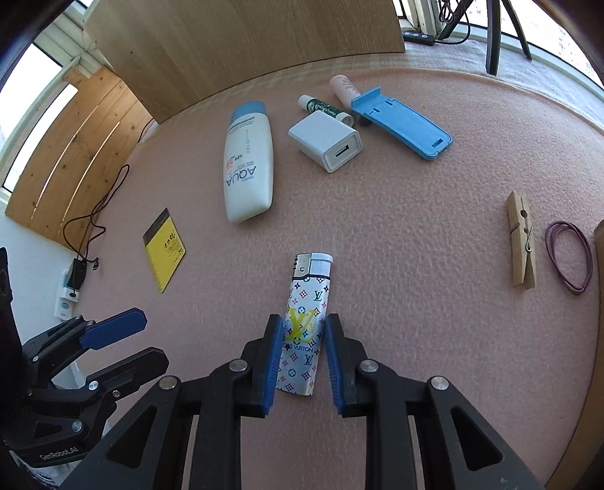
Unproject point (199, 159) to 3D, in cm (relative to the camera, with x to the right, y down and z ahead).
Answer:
(-12.8, -12.7, 24.8)

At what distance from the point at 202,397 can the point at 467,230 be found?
154mm

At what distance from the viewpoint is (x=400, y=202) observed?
0.437 ft

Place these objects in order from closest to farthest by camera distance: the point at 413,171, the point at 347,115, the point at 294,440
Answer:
1. the point at 294,440
2. the point at 413,171
3. the point at 347,115

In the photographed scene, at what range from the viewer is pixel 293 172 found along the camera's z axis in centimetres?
17.5

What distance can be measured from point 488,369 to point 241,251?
7.04 inches

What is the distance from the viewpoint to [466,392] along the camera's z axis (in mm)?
85

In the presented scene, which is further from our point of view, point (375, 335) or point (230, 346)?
point (230, 346)

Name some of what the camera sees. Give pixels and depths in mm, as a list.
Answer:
- sunscreen bottle (247, 162): 165 mm
- pink cloth (415, 264): 119 mm
- patterned lighter (304, 332): 121 mm

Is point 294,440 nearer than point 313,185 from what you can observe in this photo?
Yes

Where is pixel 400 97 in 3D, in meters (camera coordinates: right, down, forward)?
(0.090, -0.152, 0.162)

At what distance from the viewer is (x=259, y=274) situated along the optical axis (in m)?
0.156

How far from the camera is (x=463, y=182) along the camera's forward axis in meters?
0.120

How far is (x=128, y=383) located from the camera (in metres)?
0.084

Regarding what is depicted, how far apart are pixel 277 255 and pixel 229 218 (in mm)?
49

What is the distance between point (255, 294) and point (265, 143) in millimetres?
121

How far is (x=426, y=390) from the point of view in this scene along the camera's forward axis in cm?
6.4

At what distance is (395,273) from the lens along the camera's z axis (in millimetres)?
122
